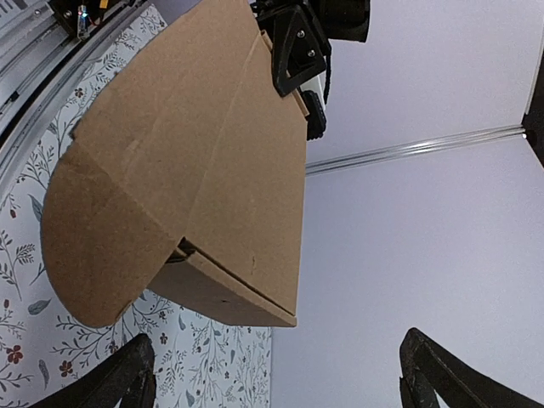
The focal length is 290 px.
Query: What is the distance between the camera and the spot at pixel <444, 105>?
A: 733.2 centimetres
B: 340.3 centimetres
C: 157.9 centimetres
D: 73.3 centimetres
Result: D: 73.3 centimetres
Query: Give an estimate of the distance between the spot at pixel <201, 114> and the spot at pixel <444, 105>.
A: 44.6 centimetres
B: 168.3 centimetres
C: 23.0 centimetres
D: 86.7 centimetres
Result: D: 86.7 centimetres
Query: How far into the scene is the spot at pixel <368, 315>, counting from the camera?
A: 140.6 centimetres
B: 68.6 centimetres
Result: B: 68.6 centimetres
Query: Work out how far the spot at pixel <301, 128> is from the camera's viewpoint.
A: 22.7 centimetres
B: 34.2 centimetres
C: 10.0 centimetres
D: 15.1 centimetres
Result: A: 22.7 centimetres
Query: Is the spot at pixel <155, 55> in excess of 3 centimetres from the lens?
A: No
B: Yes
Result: B: Yes
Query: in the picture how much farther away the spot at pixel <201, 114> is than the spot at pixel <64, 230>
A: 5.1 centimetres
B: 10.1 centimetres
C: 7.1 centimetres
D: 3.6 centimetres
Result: A: 5.1 centimetres
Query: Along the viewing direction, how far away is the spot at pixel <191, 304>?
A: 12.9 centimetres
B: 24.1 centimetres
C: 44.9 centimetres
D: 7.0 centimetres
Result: A: 12.9 centimetres
